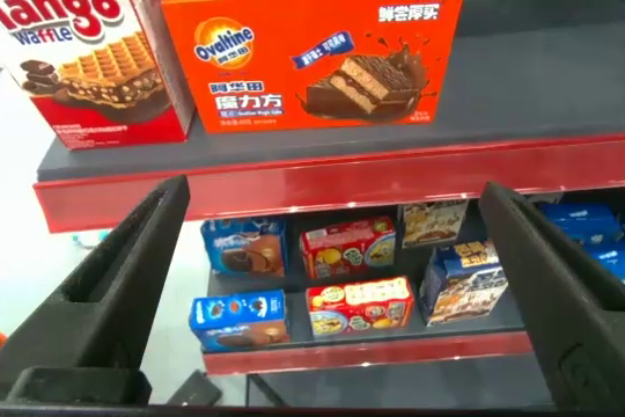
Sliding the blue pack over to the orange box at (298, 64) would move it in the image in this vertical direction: up.
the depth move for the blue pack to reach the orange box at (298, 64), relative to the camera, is closer
